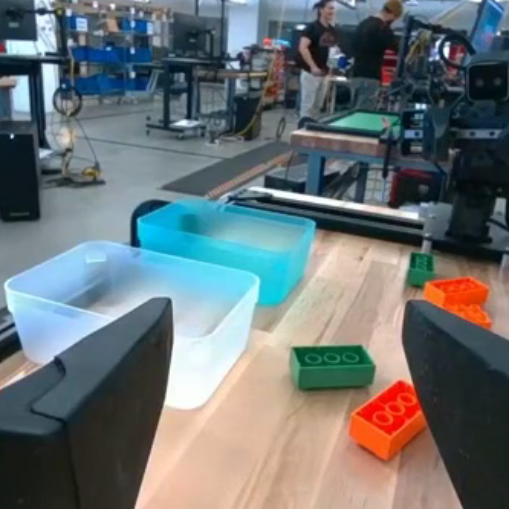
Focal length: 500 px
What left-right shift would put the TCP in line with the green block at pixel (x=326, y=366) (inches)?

Right 1.9 inches.

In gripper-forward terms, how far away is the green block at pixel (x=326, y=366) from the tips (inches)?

Around 9.4 inches.

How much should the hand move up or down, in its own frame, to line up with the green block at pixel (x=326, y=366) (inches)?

Down 6.9 inches.

